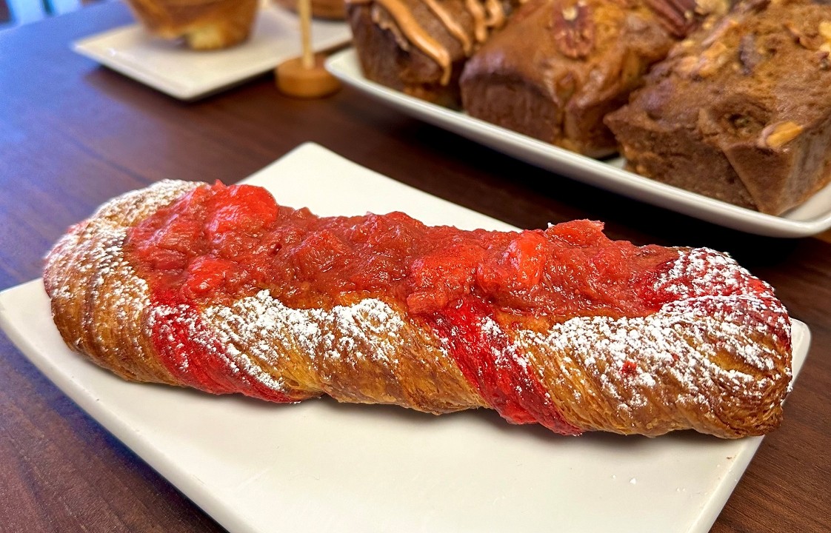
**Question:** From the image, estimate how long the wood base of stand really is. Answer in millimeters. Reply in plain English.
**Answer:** The length of the wood base of stand is about 36 millimetres.

